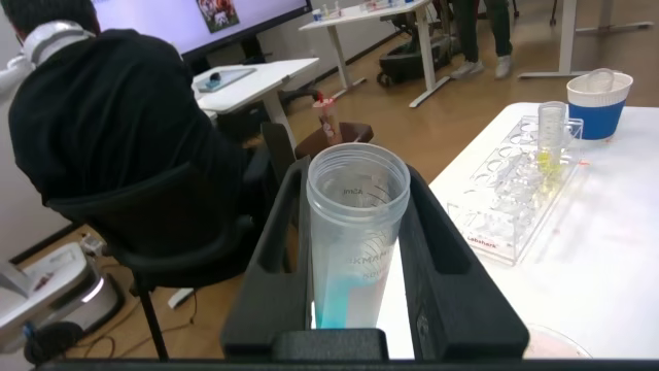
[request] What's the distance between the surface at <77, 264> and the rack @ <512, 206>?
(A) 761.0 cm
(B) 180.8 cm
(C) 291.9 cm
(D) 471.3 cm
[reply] B
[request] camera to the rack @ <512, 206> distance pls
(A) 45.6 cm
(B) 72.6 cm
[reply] A
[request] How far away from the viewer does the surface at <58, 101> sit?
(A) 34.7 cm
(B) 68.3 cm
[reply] B
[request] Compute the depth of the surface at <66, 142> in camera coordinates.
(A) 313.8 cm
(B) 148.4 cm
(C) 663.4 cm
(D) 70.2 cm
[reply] D
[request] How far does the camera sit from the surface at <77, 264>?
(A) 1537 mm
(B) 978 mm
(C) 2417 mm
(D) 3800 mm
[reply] A
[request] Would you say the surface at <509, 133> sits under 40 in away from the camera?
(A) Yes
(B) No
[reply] A
